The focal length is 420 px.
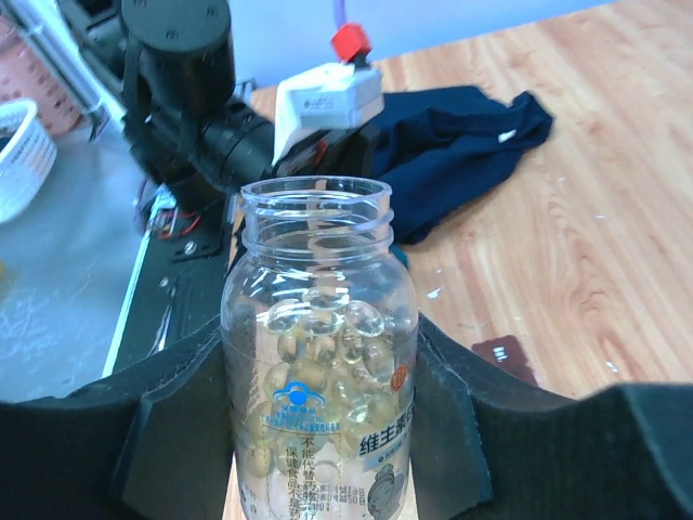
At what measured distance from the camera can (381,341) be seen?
9.1 cm

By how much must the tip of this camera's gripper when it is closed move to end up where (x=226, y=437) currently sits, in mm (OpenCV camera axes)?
(-25, 29, -36)

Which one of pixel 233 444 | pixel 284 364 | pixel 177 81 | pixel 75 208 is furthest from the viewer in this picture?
pixel 75 208

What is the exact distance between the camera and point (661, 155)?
18.28 inches

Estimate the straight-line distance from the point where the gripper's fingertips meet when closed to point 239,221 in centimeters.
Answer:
42.1

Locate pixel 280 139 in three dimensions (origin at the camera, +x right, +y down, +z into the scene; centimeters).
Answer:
(-3.9, -7.3, 26.1)

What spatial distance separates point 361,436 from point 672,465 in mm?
69

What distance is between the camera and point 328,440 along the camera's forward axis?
0.091 meters

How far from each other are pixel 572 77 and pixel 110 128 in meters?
0.771

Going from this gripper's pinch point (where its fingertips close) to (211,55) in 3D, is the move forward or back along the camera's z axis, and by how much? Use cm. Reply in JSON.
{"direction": "forward", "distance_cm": 9.6}

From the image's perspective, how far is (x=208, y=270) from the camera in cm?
50.0

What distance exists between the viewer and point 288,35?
0.706 meters

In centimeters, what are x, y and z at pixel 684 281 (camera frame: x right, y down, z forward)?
(30.5, 2.1, 37.2)

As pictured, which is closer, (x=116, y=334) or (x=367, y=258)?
(x=367, y=258)

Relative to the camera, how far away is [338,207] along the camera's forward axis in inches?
3.38

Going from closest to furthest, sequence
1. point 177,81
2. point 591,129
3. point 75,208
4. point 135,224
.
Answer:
1. point 177,81
2. point 591,129
3. point 135,224
4. point 75,208

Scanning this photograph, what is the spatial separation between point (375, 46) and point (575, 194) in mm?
446

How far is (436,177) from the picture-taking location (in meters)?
0.445

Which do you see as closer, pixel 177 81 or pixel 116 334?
pixel 177 81

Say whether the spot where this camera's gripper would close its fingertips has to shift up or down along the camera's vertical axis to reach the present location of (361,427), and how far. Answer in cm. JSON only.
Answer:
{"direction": "down", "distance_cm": 1.7}

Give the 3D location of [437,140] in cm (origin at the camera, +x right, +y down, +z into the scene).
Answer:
(10.4, -12.9, 46.2)

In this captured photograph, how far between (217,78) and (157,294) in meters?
0.312

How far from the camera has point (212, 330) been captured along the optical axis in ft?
0.369

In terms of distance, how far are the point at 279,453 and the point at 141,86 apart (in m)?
0.294

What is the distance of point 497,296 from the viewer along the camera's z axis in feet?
1.322

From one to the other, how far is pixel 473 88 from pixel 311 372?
20.30 inches

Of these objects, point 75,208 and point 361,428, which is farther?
point 75,208
